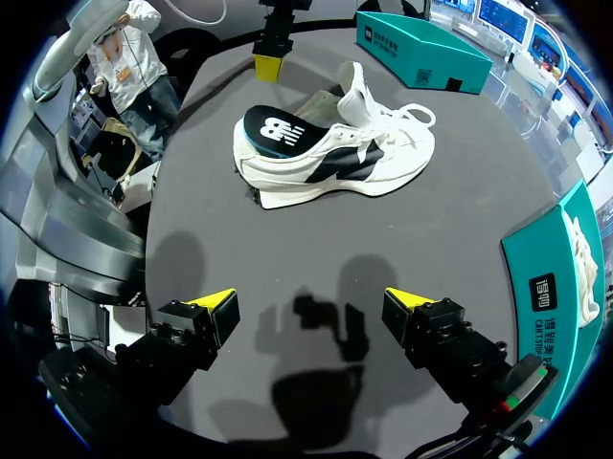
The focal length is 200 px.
- How far back from the lens is the shoe at (335, 163)? Roughly is fine. Say it as you would aloud.
- Twenty-two centimetres
- How far do you reckon the shoe at (335, 163) is from the surface at (472, 288)? Roughly is fine. Say it as you would aloud.
- Twenty-six centimetres
- Can you tell how far the surface at (281, 98) is from the camera? Roughly is fine. Say it as you would aloud.
- Thirty-nine centimetres
- I want to know how far the surface at (279, 314) is from the camera. Roughly is fine. Say it as you would aloud.
- Twenty-three centimetres
- Tell me how far into the scene the surface at (351, 300) sits, measured from the camera. Roughly is fine. Say it as you would aloud.
- Twenty-three centimetres
- How far into the scene is the surface at (472, 288), counting from the camera? Roughly is fine. Say it as you would aloud.
- Twenty-one centimetres
